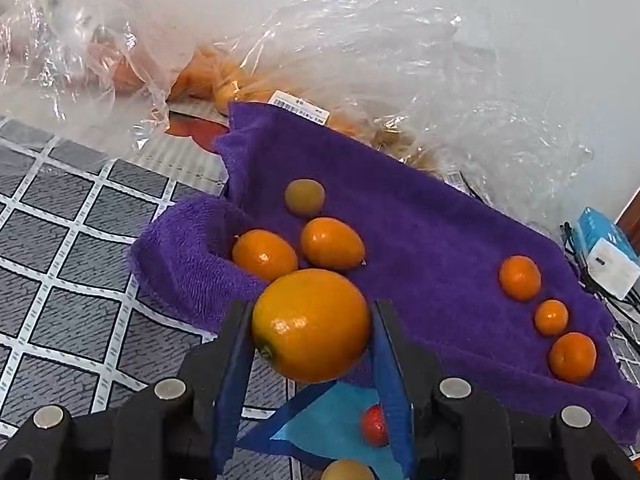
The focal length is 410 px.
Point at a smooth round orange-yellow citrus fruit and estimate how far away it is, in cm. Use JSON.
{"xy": [311, 324], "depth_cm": 10.2}
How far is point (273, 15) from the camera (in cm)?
37.7
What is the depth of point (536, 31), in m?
0.432
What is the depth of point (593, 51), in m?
0.443
